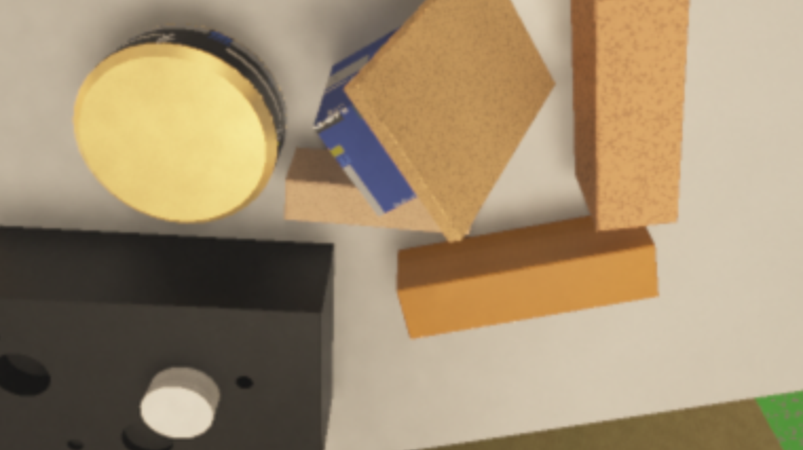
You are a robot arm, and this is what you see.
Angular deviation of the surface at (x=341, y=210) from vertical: 90°
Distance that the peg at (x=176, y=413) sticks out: 0.5 in
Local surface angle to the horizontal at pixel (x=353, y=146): 0°
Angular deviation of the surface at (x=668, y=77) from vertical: 90°
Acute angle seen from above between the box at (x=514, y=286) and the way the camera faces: 75°
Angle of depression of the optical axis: 57°
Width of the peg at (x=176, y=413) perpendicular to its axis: 1.3 in
